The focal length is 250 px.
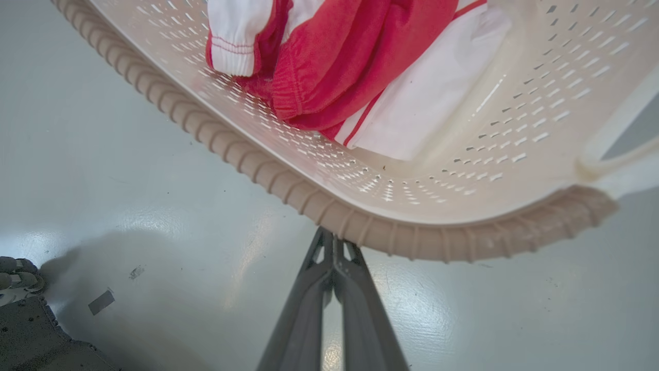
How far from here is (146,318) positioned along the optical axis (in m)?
0.304

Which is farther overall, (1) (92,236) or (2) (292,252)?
(1) (92,236)

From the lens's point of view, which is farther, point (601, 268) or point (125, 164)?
point (125, 164)

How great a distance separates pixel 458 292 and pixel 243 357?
0.230m

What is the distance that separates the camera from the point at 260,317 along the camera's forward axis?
0.858ft

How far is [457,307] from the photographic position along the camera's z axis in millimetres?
213

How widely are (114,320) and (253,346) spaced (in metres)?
0.208

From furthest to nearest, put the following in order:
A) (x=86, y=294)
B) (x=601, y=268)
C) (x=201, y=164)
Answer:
(x=86, y=294)
(x=201, y=164)
(x=601, y=268)

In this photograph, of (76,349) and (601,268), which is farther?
(76,349)

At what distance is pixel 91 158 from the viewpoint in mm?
308

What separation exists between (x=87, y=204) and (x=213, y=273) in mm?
206

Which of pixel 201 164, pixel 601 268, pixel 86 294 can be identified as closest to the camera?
pixel 601 268

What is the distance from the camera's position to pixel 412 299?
0.221 metres

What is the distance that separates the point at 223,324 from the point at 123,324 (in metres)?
0.156

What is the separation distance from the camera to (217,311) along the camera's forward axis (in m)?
0.275

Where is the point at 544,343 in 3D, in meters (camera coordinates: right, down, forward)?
(0.176, 0.130, 0.197)

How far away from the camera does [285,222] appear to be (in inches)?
9.71

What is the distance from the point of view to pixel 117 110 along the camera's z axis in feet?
0.953

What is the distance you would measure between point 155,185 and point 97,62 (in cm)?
17.6

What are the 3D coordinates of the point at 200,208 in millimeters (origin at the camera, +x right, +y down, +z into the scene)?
(-139, 26, 271)

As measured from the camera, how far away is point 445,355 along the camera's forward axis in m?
0.217

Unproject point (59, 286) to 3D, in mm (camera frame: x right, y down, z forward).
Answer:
(-392, 147, 346)

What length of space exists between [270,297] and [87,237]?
0.272m
